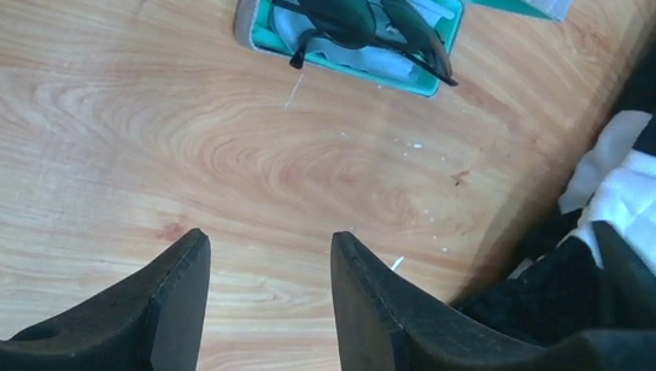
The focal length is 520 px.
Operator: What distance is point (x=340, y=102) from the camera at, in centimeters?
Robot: Depth: 32.7 centimeters.
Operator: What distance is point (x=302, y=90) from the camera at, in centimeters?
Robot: Depth: 30.2 centimeters.
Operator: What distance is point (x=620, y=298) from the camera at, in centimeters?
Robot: Depth: 23.5 centimeters.
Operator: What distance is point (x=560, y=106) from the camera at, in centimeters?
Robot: Depth: 52.7 centimeters.
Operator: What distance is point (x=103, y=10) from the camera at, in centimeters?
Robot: Depth: 21.1 centimeters.
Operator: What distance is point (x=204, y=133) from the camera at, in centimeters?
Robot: Depth: 26.8 centimeters.
